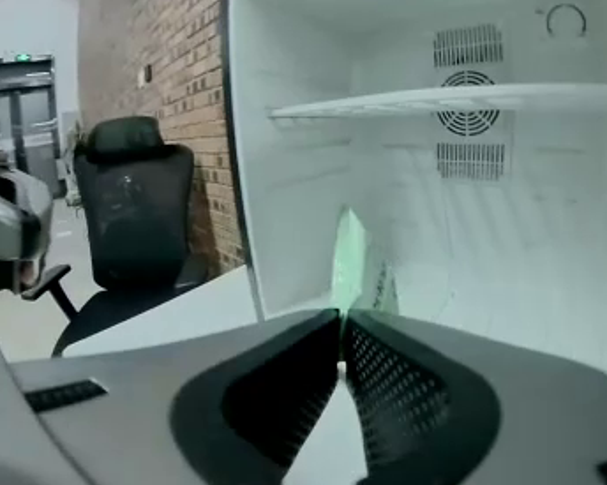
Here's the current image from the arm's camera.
Input: Next: depth of the black office chair near x=131, y=198 minus depth of the spot at pixel x=267, y=272. Use metres. No need to be exact.
Output: 0.66 m
Input: Looking at this photo, what's the depth of the spot at pixel x=154, y=187 (metres)? No need to be exact.
Output: 1.00 m
Input: Is the spot at pixel x=129, y=205 less than 1.3 m from the camera?
Output: yes
Input: Which is closer: the spot at pixel x=549, y=288, the spot at pixel x=205, y=193?
Output: the spot at pixel x=549, y=288
Input: what's the real distance the spot at pixel x=129, y=205 to the black office chair near x=131, y=198
Use metres. No need to be exact.
Output: 0.03 m
Input: Please compute the straight-line distance between the spot at pixel x=267, y=272 and the spot at pixel x=205, y=193. Use metres. No need to be exact.
Output: 0.90 m
Input: How far apart are the spot at pixel x=240, y=138 and the spot at pixel x=408, y=4 in real space, point to point (metres)? No need to be exact.
Output: 0.26 m
